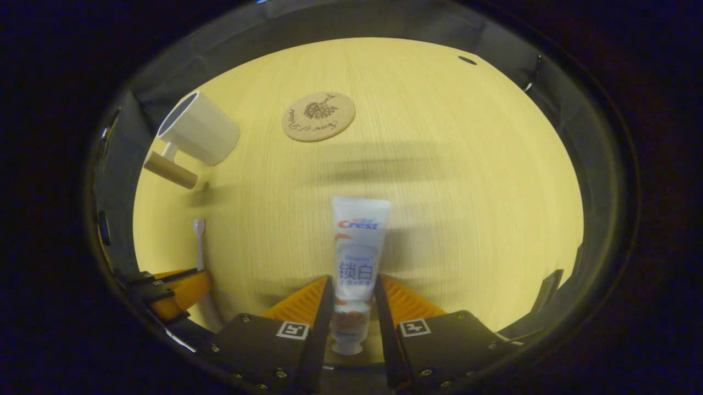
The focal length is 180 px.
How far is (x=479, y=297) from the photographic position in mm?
108

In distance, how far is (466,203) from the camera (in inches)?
5.12

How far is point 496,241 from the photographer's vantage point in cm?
11.9

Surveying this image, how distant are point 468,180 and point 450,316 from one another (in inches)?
5.03

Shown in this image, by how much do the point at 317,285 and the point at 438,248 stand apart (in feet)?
0.324

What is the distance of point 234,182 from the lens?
151 mm

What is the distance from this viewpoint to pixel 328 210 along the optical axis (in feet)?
0.448

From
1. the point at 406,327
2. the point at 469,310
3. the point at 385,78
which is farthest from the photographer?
the point at 385,78

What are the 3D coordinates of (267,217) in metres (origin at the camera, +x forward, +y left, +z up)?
(0.139, 0.074, -0.015)

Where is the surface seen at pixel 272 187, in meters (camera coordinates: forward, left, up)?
(0.145, 0.071, 0.015)

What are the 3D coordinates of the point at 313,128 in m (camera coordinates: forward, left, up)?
(0.153, 0.037, 0.081)

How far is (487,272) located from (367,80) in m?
0.278

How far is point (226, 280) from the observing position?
128 millimetres

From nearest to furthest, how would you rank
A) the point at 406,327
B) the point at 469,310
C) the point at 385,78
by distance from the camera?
the point at 406,327, the point at 469,310, the point at 385,78

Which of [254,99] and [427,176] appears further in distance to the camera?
[254,99]

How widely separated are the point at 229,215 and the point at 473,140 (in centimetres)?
26.7

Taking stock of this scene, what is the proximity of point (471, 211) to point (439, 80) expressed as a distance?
0.216 meters

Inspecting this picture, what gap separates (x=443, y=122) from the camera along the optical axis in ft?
0.495

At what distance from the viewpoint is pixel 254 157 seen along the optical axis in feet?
0.509

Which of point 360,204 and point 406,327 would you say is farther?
point 360,204

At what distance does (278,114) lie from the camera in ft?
0.549

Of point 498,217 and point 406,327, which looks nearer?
point 406,327

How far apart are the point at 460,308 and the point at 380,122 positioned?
21.4 cm
